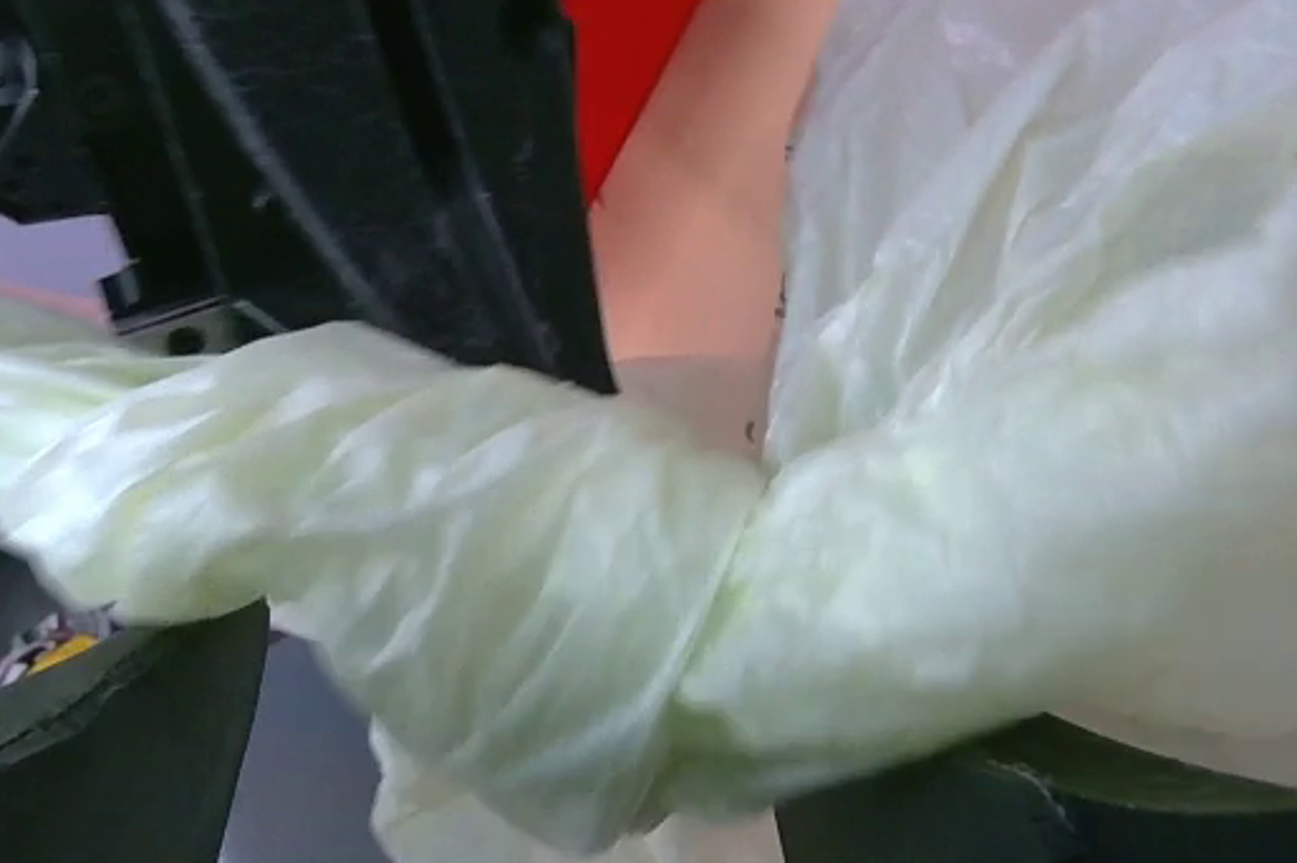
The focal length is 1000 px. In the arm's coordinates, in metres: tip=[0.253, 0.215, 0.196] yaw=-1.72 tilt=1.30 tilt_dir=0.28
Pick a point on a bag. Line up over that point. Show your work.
Bag: at (990, 563)
Going straight down, the gripper lands at: (1115, 602)
Error right in the image ~ 0.079 m, ignoring height (the point only appears left of the landing spot because of the viewpoint)
Error up in the image ~ -0.003 m
Image right, in the arm's axes = (cos(yaw), sin(yaw)) = (cos(-1.72), sin(-1.72)) = (-0.149, -0.989)
Image up, in the arm's axes = (-sin(yaw), cos(yaw)) = (0.989, -0.149)
Move = error right * image right + error up * image up = 0.079 * (-0.149, -0.989) + (-0.003) * (0.989, -0.149) = (-0.015, -0.078) m
New position = tip + move = (0.253, 0.215) + (-0.015, -0.078) = (0.238, 0.137) m
Length of the move = sqrt((-0.015)**2 + (-0.078)**2) = 0.079 m
Already lined up (within 0.02 m)? 0.079 >= 0.02, so no
